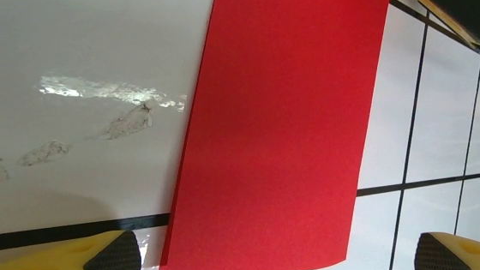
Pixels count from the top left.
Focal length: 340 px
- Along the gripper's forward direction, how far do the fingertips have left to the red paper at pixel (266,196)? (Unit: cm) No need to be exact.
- The red paper at pixel (266,196) is 4 centimetres ahead.
